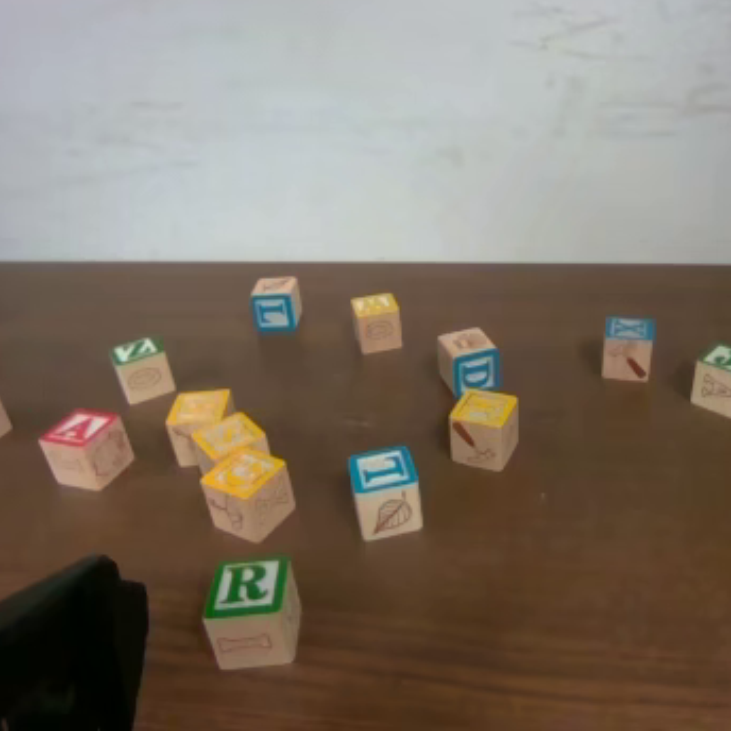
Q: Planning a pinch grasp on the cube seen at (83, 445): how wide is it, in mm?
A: 45
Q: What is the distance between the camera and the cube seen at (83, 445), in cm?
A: 36.7
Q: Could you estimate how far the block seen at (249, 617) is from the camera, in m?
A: 0.266
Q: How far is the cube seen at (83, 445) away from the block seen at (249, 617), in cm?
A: 16.5
